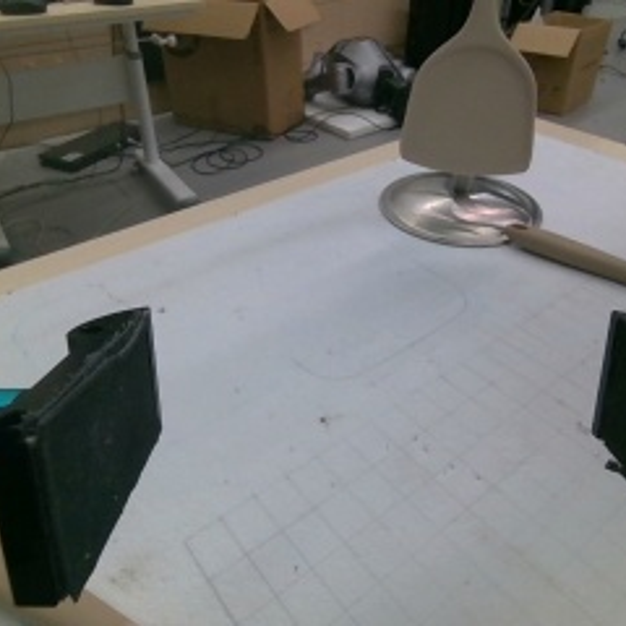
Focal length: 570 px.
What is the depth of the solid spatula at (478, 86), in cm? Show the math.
Physical size ≈ 8.9 cm
Edge pixels: (415, 82), (534, 91)
Apparent size = √((534 − 415)² + (91 − 82)²) = 119 px
Depth = focal length × physical size / apparent size = 570 × 8.9 / 119 = 42.6 cm
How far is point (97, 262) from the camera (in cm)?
45.8
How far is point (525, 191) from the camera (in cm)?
54.3
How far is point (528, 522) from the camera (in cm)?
27.1
